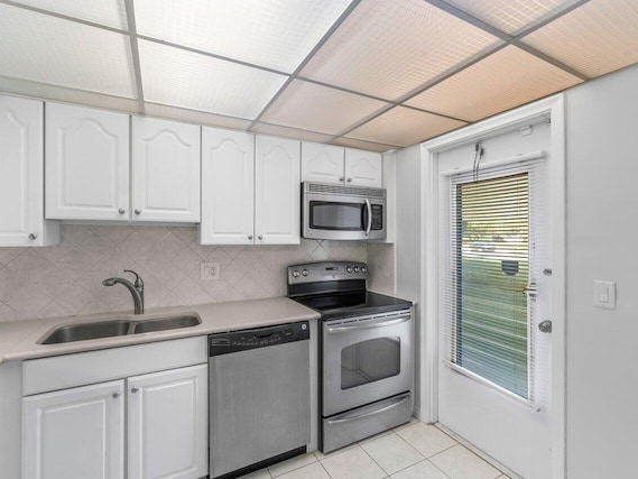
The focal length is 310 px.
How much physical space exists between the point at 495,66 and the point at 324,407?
2.14m

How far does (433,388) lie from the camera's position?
240 cm

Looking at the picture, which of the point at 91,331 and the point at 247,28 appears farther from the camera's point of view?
the point at 91,331

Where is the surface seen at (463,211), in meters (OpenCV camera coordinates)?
(1.05, -0.20, 2.23)

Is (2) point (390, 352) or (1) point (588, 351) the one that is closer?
(1) point (588, 351)

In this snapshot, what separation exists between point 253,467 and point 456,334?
1620 millimetres

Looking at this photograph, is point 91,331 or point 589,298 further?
point 91,331

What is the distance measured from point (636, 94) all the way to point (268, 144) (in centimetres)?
197

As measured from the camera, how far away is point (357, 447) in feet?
7.00

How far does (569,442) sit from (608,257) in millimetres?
951

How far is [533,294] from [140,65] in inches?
92.2

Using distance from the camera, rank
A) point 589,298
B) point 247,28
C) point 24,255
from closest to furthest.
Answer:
point 247,28 → point 589,298 → point 24,255

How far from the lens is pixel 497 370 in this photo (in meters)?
1.99

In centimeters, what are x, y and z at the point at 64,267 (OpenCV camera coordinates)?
(-161, 18, 199)

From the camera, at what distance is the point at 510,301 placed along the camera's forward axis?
75.5 inches

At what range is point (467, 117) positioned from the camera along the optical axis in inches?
75.8

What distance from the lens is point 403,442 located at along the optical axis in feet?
7.13

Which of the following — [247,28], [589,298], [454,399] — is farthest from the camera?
[454,399]

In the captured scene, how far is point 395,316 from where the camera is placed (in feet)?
7.64

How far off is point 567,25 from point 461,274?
5.11 ft

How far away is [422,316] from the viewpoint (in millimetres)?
2414

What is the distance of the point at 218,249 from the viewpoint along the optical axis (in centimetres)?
241

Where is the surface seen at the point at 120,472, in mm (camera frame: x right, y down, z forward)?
(-999, 1178, 1586)
